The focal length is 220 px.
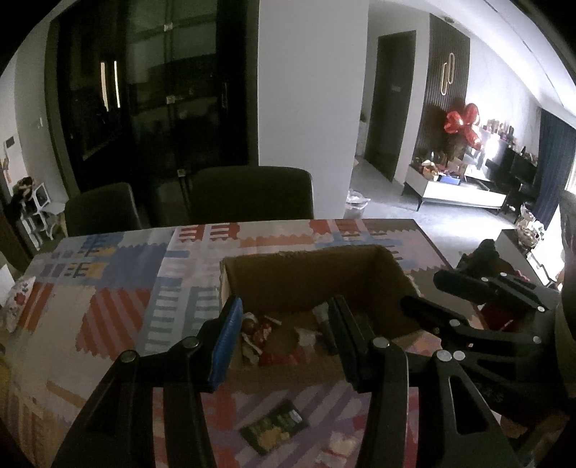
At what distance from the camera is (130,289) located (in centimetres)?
40.1

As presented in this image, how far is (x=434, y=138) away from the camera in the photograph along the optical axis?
188.3cm

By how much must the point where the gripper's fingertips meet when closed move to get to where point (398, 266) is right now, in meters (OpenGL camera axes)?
(0.155, 0.006, -0.143)

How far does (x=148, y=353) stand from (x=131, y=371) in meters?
0.340

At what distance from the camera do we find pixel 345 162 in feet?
4.307

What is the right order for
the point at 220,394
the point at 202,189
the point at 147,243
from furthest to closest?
the point at 202,189 > the point at 147,243 > the point at 220,394

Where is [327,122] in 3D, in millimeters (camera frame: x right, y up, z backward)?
(244, 708, -1122)

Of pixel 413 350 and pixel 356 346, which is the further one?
pixel 413 350

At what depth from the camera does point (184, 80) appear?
910 millimetres

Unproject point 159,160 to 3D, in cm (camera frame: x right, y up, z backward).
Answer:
(-83.4, 55.8, -122.1)

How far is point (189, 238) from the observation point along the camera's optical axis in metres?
0.536

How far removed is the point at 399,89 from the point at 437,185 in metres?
1.406

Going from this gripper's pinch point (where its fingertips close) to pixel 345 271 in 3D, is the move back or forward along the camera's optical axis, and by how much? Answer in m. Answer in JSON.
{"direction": "forward", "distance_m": 0.194}

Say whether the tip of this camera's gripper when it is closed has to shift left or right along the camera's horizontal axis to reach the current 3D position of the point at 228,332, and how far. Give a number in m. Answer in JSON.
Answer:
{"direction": "left", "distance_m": 0.025}

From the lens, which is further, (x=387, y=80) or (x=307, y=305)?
(x=387, y=80)

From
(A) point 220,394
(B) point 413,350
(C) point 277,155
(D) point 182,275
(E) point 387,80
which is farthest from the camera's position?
(E) point 387,80

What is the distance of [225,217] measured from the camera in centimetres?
64.2

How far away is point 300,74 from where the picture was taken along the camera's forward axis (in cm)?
91.8

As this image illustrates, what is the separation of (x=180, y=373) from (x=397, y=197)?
8.737ft

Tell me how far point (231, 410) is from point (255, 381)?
0.114m

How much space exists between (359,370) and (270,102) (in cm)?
124.7

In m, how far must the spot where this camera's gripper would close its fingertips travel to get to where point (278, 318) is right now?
0.254

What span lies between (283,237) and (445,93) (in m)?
2.488

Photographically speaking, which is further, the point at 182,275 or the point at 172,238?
the point at 172,238

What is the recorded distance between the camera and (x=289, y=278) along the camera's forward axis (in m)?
0.316

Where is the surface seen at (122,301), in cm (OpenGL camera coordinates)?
(-35.7, -12.4, -37.6)

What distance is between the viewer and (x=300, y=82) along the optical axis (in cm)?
94.7
